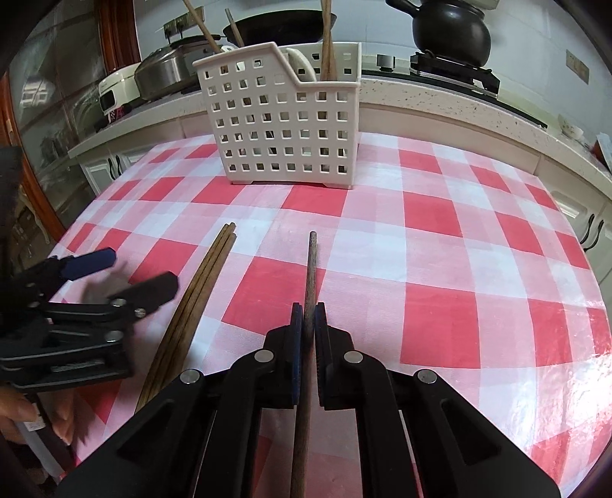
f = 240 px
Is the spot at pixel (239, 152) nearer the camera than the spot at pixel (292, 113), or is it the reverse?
the spot at pixel (292, 113)

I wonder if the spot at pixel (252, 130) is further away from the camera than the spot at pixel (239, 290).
yes

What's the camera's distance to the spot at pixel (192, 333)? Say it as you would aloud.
thirteen centimetres

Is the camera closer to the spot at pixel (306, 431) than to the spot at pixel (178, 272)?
yes

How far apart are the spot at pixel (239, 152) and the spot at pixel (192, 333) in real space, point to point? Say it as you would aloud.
eighteen centimetres

